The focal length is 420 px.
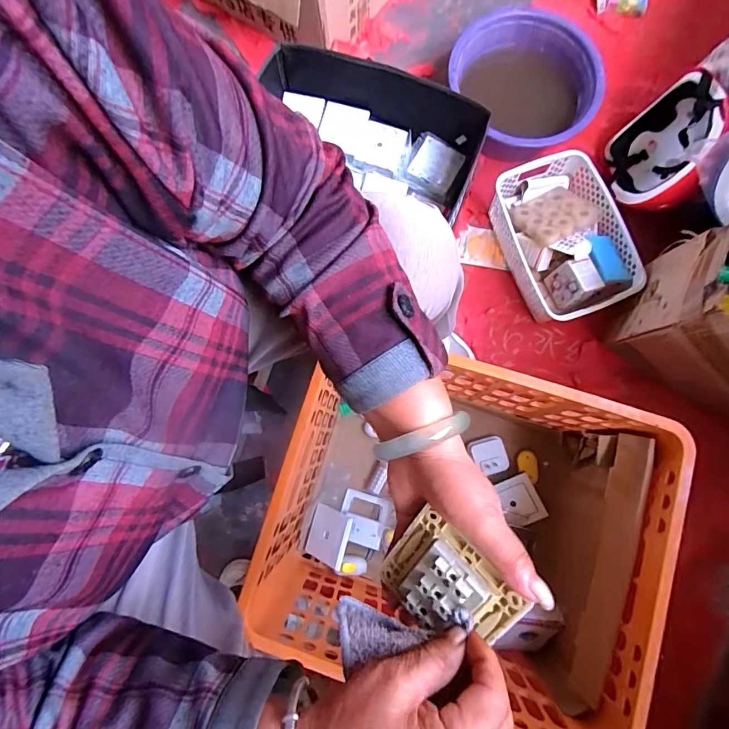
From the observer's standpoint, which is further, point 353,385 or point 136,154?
point 353,385

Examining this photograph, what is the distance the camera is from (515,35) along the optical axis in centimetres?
82.8

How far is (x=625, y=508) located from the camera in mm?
545

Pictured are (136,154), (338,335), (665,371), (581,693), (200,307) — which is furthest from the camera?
(665,371)

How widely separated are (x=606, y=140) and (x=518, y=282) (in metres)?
0.387

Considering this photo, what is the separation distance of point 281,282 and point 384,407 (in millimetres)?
118

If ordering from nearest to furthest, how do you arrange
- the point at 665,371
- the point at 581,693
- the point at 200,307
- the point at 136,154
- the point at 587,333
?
the point at 136,154, the point at 200,307, the point at 581,693, the point at 665,371, the point at 587,333

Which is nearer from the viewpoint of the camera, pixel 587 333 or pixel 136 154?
pixel 136 154

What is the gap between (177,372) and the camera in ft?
0.853

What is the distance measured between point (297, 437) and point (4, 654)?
12.63 inches

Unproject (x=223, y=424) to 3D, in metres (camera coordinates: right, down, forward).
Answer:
(-0.111, 0.048, 0.328)

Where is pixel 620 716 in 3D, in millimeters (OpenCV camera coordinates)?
(295, 407, 480)

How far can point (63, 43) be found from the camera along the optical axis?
0.145m

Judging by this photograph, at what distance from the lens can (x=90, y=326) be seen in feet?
0.662

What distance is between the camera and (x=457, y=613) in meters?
0.265

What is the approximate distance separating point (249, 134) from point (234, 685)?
0.330 metres

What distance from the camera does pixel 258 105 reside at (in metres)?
0.238

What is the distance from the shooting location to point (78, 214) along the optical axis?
0.169 meters

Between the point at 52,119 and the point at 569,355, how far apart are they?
0.837 meters

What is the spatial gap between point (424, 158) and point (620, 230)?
39.4cm

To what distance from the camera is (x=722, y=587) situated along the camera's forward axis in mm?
740

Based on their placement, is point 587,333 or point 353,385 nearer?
point 353,385

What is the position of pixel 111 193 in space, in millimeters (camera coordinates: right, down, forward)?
(-117, -79, 192)
